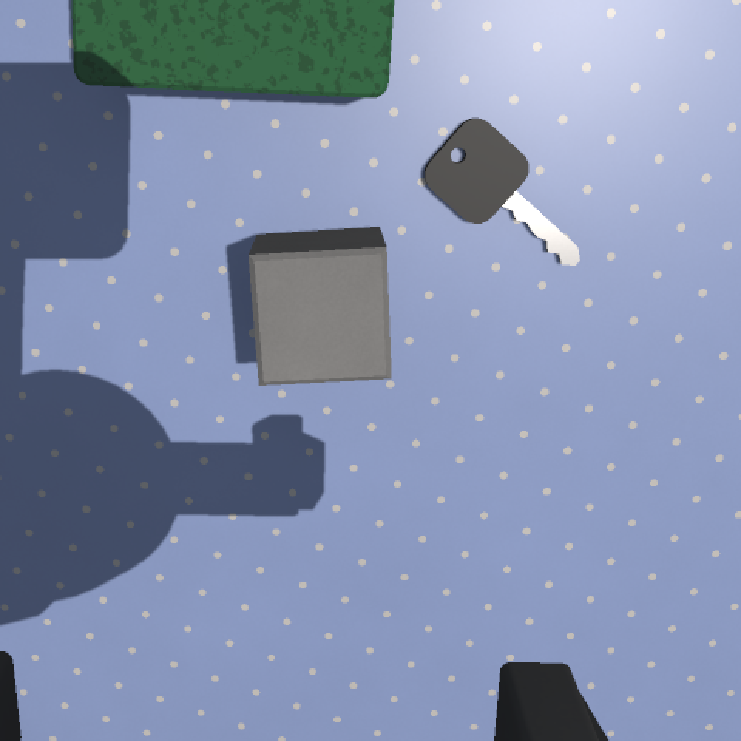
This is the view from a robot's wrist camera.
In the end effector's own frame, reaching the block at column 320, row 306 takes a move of 0.8 cm to the right, 2.6 cm up and 11.4 cm forward.
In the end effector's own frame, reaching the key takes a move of 5.2 cm to the right, 5.2 cm up and 14.4 cm forward.
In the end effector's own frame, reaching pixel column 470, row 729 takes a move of 5.6 cm to the right, 12.2 cm down and 14.5 cm forward.
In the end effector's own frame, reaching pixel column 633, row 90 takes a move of 8.8 cm to the right, 7.5 cm up and 14.8 cm forward.
